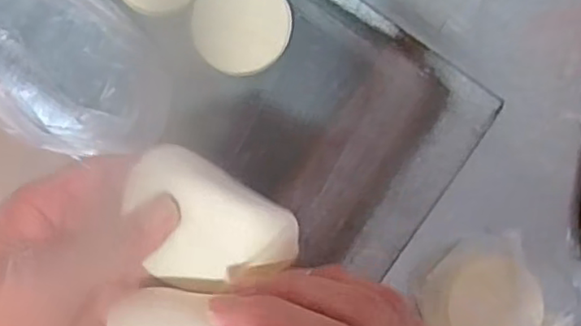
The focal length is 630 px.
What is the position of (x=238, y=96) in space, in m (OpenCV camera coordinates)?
(-0.050, -0.060, 0.589)

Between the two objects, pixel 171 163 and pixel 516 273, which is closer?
pixel 171 163

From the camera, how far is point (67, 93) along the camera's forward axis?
0.573m

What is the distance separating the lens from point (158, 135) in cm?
58.5

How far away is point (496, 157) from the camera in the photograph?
0.640m

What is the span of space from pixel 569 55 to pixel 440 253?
9.17 inches

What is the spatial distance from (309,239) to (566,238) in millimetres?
270

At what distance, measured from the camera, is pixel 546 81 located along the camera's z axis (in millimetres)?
658

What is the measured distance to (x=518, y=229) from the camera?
25.48 inches

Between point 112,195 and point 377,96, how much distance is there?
36.0cm

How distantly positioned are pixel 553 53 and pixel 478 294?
0.261 m

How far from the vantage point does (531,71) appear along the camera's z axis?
0.653 metres

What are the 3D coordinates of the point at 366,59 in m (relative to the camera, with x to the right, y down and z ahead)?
(0.069, -0.095, 0.609)

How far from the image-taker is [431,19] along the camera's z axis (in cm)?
63.1

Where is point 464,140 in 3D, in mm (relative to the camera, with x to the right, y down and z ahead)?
(163, -19, 621)

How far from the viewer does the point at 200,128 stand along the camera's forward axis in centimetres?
58.8

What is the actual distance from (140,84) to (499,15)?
13.79 inches

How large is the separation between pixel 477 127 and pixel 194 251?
398 mm

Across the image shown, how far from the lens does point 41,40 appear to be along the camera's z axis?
574mm
